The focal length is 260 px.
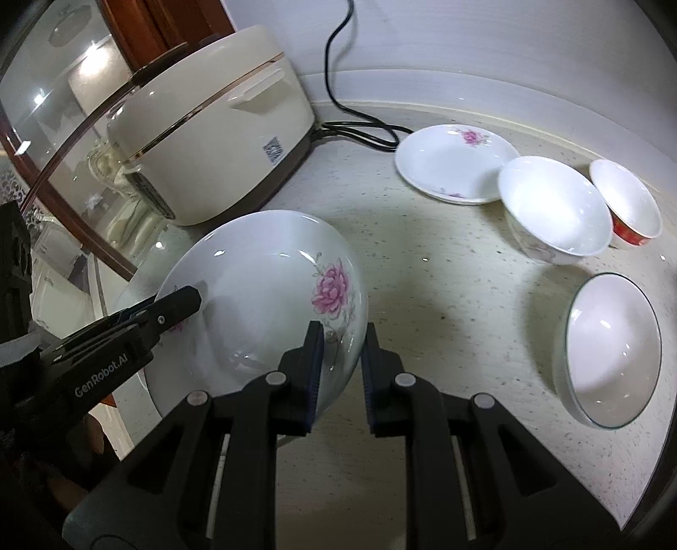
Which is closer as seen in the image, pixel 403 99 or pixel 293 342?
pixel 293 342

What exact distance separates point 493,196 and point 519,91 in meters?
0.140

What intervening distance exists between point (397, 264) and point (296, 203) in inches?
6.11

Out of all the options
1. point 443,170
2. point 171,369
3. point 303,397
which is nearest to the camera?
point 303,397

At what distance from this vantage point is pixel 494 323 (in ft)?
0.603

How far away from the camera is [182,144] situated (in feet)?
0.652

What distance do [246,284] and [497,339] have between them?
0.636ft

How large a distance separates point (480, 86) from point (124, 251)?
65.48 inches

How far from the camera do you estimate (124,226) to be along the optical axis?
1073 mm

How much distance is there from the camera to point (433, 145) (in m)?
0.303

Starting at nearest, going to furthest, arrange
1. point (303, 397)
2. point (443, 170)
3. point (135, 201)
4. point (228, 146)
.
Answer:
point (303, 397) → point (228, 146) → point (443, 170) → point (135, 201)

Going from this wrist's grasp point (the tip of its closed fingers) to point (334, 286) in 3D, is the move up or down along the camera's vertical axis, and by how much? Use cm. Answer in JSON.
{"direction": "up", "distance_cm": 2.7}

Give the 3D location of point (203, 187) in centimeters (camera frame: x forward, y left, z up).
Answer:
(24.0, 15.0, 8.7)

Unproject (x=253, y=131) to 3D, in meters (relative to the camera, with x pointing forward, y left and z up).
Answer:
(0.243, 0.097, 0.149)

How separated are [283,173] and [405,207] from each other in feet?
0.521

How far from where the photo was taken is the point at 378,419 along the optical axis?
0.217ft

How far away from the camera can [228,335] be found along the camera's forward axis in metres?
0.157

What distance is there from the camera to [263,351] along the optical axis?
15.0 cm

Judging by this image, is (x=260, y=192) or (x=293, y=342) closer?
(x=293, y=342)

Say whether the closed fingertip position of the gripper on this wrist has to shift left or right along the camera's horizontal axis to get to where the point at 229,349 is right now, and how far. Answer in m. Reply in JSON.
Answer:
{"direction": "left", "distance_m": 0.076}

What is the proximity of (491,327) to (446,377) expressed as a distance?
0.055 m

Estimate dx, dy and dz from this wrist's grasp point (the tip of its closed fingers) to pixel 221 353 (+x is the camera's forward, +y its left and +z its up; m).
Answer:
(0.024, 0.082, -0.020)

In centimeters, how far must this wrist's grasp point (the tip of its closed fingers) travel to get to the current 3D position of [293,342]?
3.5

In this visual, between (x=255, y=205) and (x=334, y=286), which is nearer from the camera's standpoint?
(x=334, y=286)

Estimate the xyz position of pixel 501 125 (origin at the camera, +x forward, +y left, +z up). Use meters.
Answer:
(0.244, -0.198, 0.179)

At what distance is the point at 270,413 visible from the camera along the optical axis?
64 millimetres

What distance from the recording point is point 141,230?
1161 millimetres
